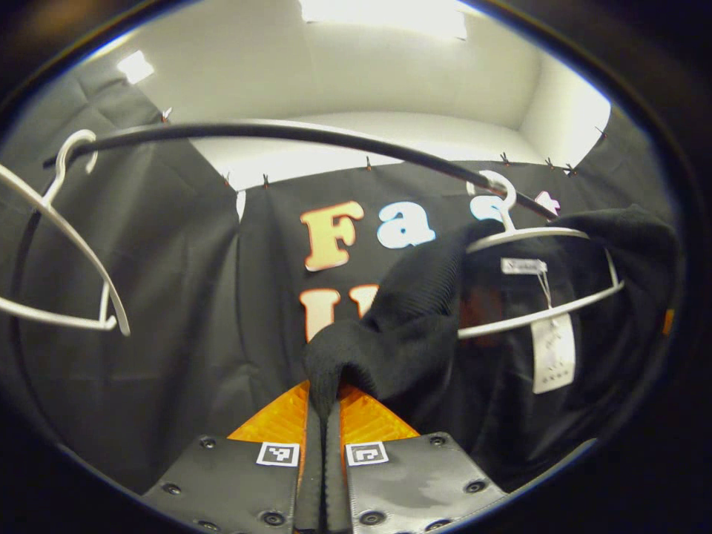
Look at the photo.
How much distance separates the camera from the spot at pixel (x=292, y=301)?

~90.2 cm

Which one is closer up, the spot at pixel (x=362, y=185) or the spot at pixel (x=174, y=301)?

The spot at pixel (x=174, y=301)

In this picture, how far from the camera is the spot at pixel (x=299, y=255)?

~96.0 cm

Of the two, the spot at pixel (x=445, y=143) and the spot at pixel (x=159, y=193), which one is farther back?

The spot at pixel (x=445, y=143)

